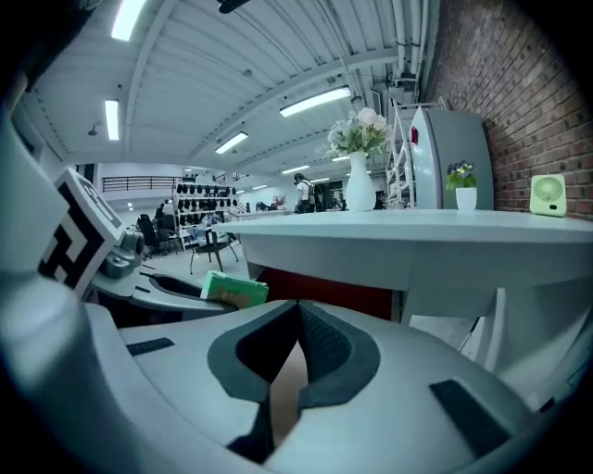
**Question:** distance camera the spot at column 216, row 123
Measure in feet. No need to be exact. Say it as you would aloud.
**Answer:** eight feet

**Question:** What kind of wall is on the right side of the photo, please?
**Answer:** A brick wall

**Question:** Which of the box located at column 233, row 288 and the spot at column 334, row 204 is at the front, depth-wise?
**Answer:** the box located at column 233, row 288

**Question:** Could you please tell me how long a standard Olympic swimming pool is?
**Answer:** A standard Olympic swimming pool is 50 metres long.

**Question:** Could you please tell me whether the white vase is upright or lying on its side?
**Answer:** Upright

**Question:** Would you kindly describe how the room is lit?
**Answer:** The room is lit by bright, long white lights on the ceiling.

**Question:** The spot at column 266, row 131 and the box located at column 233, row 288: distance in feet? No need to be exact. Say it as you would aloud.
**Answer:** thirteen feet

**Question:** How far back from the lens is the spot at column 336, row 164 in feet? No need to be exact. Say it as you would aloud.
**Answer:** thirteen feet

